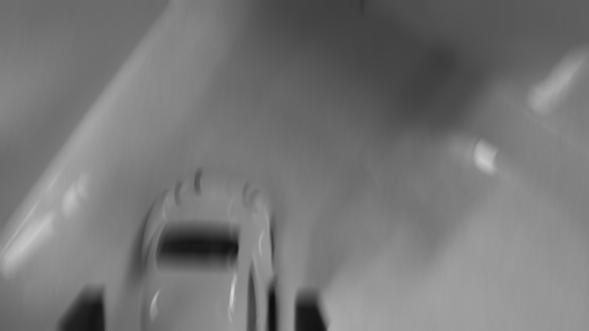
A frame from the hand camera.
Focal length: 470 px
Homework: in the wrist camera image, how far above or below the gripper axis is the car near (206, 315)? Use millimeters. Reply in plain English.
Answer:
In the end effector frame, the vertical misalignment between the approach axis and the car near (206, 315) is 10 mm up.
